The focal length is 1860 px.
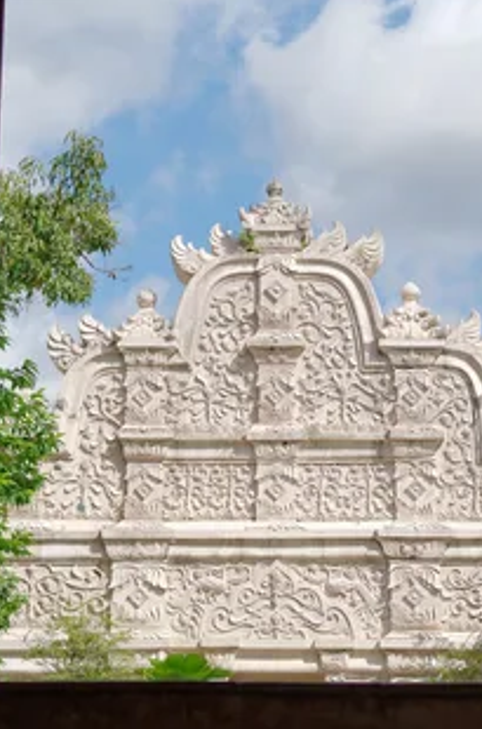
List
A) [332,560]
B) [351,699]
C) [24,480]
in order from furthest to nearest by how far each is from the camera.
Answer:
[332,560]
[24,480]
[351,699]

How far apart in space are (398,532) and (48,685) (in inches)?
403

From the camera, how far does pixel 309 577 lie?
12.5 meters

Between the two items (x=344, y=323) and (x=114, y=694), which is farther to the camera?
(x=344, y=323)

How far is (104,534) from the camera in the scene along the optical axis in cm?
1256

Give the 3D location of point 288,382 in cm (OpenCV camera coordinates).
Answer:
(32, 12, 1289)

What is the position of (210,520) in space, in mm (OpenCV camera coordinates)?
(-209, 1070, 12847)

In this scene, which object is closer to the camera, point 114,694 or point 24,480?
point 114,694

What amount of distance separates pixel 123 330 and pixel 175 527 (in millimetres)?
1382

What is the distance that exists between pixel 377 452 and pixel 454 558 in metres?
0.91

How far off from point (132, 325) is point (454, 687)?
10.5 m

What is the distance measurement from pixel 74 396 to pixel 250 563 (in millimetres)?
1660

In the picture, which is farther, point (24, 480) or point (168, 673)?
point (24, 480)

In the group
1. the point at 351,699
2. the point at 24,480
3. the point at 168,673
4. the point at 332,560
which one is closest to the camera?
the point at 351,699

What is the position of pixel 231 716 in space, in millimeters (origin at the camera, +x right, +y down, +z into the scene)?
(-11, 428, 2297)

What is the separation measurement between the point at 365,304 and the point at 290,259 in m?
0.60

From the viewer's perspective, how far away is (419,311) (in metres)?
12.8

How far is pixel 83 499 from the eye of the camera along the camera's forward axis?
12891 millimetres

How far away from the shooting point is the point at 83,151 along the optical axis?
11242 millimetres

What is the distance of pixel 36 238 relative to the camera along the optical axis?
35.4 feet

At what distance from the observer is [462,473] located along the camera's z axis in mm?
12759

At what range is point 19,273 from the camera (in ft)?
35.0

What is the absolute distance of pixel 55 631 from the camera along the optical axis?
12056 mm
